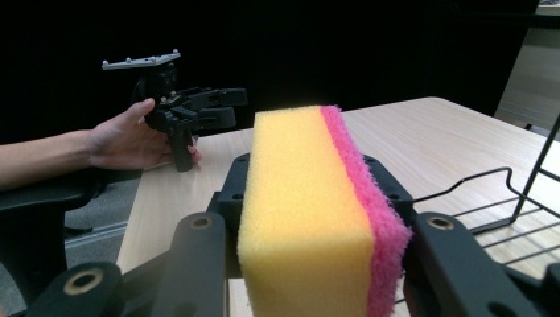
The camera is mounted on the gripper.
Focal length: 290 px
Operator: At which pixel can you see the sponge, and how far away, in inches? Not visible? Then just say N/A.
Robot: (311, 211), 2.2 in
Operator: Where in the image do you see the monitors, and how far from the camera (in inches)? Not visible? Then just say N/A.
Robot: N/A
